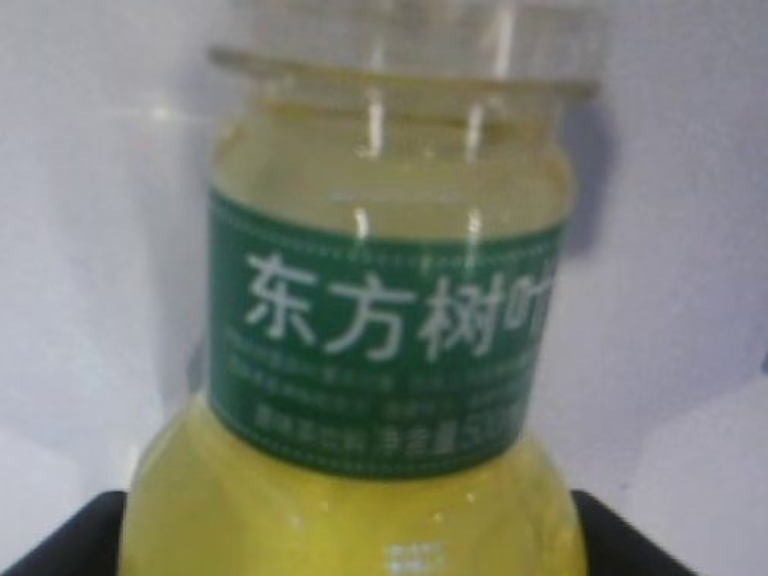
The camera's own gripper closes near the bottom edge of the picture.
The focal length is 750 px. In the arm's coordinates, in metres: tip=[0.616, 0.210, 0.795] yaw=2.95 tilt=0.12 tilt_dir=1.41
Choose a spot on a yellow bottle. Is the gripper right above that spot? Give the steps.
Yellow bottle: at (353, 565)
Going straight down, the gripper lands at: (343, 469)
Offset right in the picture ≈ 0.000 m
Offset up in the picture ≈ 0.030 m (measured parallel to the ground, though from here the point appears below the landing spot)
Picture right, in the arm's axes = (cos(yaw), sin(yaw)) = (cos(2.95), sin(2.95)) = (-0.982, 0.190)
Picture up, in the arm's axes = (-sin(yaw), cos(yaw)) = (-0.190, -0.982)
Move = offset right * picture right + offset up * picture up = 0.000 * (-0.982, 0.190) + 0.030 * (-0.190, -0.982) = (-0.006, -0.029) m
Goal = tip + move = (0.616, 0.210) + (-0.006, -0.029) = (0.610, 0.181) m
Distance to move = sqrt((-0.006)^2 + (-0.029)^2) = 0.030 m
Lined up (within 0.02 m)? 0.030 >= 0.02, so no
